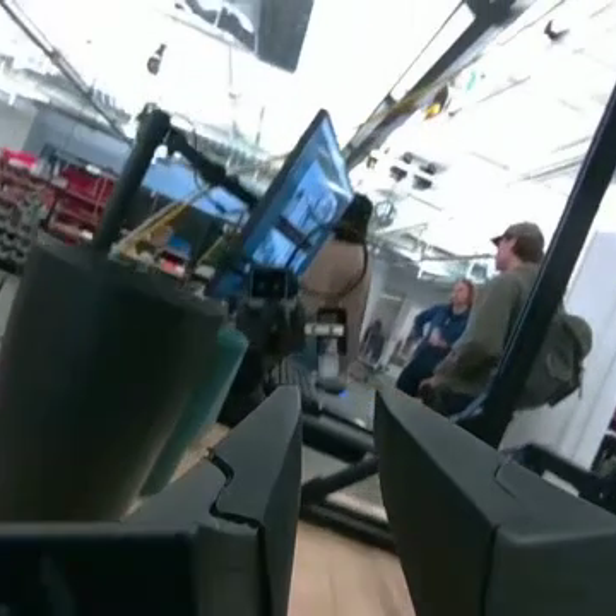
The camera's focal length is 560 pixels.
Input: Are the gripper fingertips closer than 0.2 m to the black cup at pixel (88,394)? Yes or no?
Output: yes
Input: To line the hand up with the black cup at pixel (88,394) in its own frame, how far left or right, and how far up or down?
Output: 0.080 m left / 0.036 m down
